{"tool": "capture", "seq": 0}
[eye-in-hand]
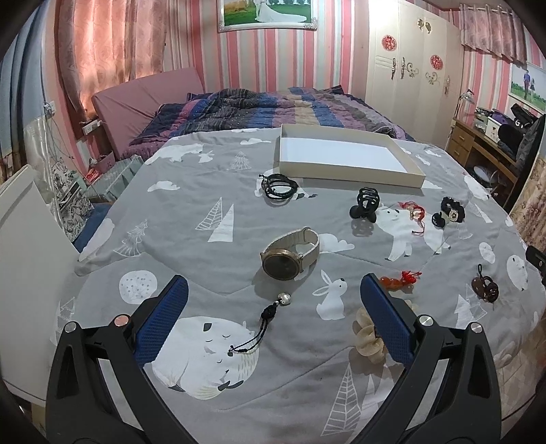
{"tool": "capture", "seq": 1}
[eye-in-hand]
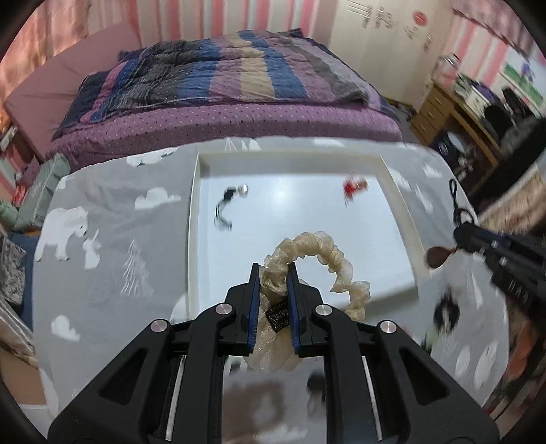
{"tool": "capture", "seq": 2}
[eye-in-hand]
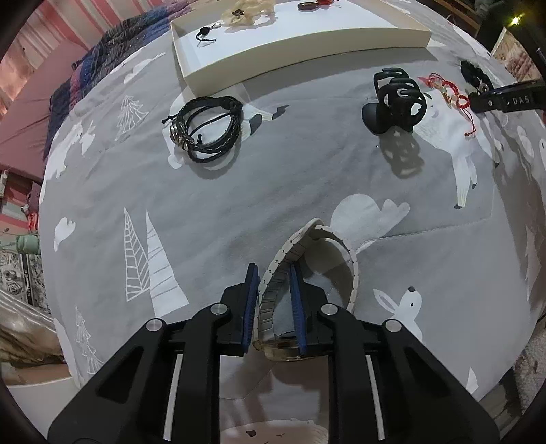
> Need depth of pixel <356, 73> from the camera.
Approximately 0.16 meters.
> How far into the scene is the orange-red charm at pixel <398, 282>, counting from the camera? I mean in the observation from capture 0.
Approximately 0.23 meters.
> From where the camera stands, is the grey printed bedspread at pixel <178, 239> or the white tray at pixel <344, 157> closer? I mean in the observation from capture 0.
The grey printed bedspread.
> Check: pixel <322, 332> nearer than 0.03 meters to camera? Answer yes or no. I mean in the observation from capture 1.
No.
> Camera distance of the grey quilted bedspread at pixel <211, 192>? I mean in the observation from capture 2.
Approximately 0.15 meters.
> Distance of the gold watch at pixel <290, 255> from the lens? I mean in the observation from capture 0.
Approximately 0.23 meters.
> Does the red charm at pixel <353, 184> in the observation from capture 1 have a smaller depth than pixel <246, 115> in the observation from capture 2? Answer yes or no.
No.
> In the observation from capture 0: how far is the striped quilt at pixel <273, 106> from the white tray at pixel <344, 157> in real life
Approximately 1.47 meters.
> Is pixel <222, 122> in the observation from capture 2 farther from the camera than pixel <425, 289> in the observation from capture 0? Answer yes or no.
No.
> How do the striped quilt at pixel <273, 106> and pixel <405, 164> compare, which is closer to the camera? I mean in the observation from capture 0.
Pixel <405, 164>.
